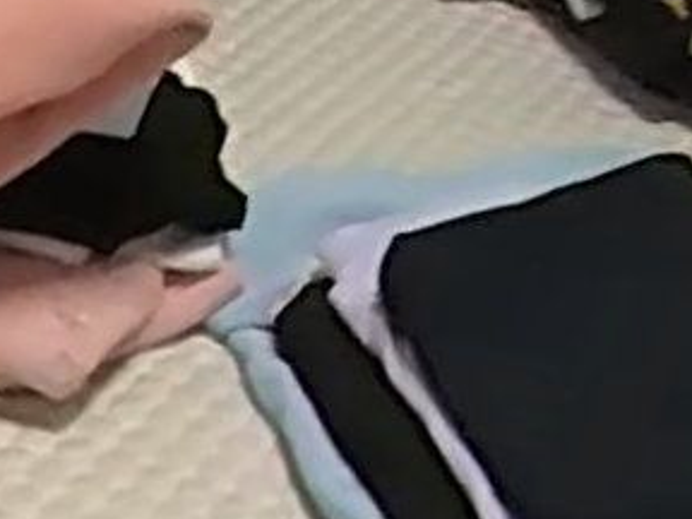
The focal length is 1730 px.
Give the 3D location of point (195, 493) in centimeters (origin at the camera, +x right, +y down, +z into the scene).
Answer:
(-5.8, 9.0, 67.1)

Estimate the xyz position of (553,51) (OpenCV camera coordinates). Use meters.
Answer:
(0.115, -0.115, 0.963)

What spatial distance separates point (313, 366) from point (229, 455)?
49mm

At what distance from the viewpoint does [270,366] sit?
2.330 feet

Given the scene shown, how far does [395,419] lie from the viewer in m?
0.663

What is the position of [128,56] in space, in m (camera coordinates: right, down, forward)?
(-0.079, -0.073, 0.622)

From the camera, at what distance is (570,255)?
0.685 meters

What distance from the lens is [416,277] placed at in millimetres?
680

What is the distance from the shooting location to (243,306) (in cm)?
73.6

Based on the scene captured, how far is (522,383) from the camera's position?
649 millimetres

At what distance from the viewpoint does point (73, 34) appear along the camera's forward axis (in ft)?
2.003

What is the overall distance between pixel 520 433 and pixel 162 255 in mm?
184

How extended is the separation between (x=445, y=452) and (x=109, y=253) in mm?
171

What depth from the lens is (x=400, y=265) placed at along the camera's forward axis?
2.240ft

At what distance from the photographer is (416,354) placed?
67.0 centimetres
